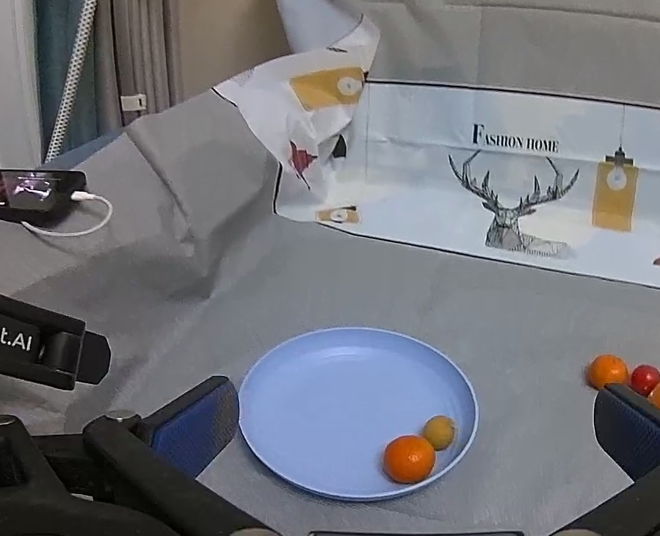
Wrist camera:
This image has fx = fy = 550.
Checking: how far is the small yellow-green fruit at pixel <439, 430> from my camera right now? Use cm. Round it. Digits only. -> 41
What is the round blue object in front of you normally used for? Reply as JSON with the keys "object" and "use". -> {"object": "plate", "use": "holding or serving food"}
Is the orange mandarin at pixel <410, 457> more in the foreground than the spot at pixel <252, 357>? -> yep
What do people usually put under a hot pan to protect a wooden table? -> A trivet or heatproof mat
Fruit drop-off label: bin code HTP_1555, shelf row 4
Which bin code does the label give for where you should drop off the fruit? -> HTP_1555
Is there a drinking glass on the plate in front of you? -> No, there is no drinking glass on the plate.
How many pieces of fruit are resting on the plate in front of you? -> Two pieces
In terms of depth, which comes first from the camera: the light blue plate at pixel <319, 394> or the spot at pixel <481, 208>? -> light blue plate at pixel <319, 394>
